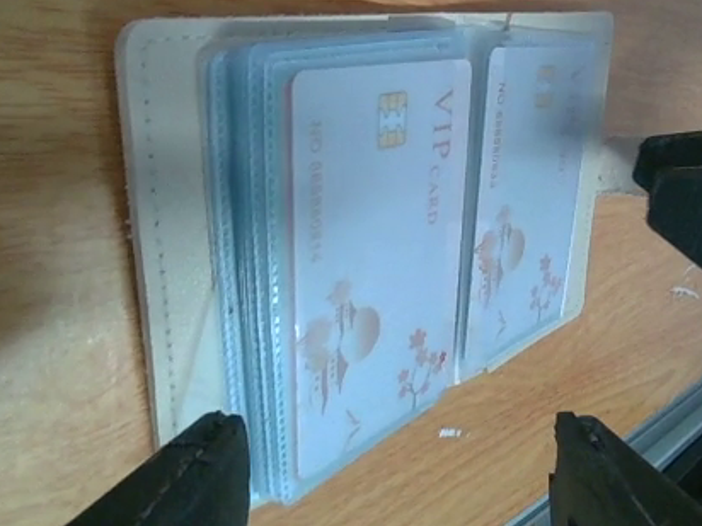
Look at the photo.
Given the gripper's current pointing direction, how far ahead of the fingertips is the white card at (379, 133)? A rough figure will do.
6 centimeters
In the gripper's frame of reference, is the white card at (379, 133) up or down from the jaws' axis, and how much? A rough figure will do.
3 centimeters up
